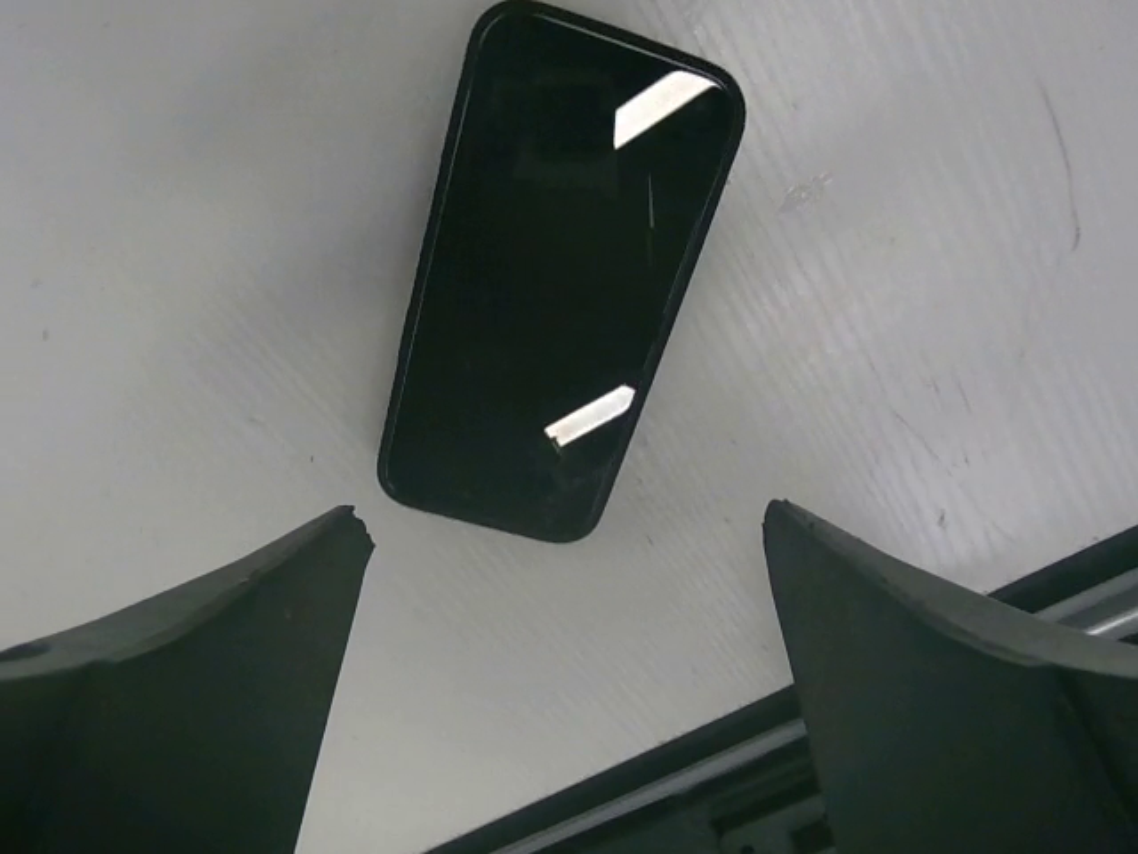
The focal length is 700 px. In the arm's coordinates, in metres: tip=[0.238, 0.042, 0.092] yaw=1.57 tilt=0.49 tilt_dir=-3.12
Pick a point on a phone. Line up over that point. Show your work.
Phone: at (591, 150)
Where the gripper would land: (570, 406)
Gap right in the image ≈ 0.006 m
Gap up in the image ≈ 0.073 m
Image right, in the arm's axes = (cos(yaw), sin(yaw)) = (cos(1.57), sin(1.57)) = (0.001, 1.000)
Image up, in the arm's axes = (-sin(yaw), cos(yaw)) = (-1.000, 0.001)
Move = gap right · image right + gap up · image up = 0.006 · (0.001, 1.000) + 0.073 · (-1.000, 0.001) = (-0.073, 0.006) m
Target = tip + move = (0.238, 0.042) + (-0.073, 0.006) = (0.165, 0.048) m
Length of the move = √((-0.073)² + 0.006²) = 0.073 m
Already lined up (within 0.02 m)? 0.073 ≥ 0.02, so no
